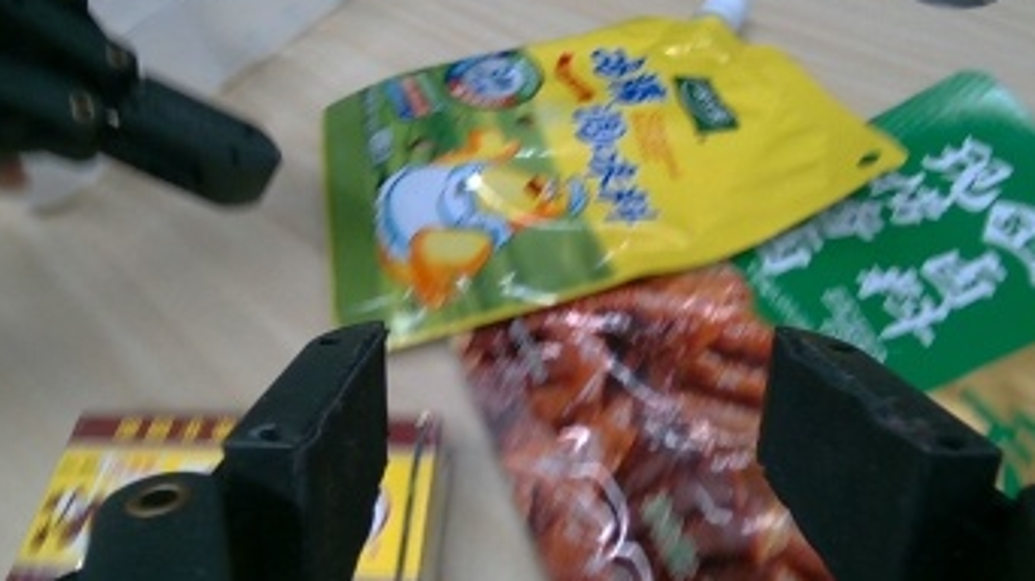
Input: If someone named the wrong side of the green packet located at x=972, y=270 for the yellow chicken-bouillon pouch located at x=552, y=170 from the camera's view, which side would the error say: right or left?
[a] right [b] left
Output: a
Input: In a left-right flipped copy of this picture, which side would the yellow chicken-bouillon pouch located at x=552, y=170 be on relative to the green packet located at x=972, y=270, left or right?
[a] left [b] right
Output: b
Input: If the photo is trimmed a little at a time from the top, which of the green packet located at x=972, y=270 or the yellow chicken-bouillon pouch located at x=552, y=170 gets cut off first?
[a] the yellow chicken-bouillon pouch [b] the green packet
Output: a
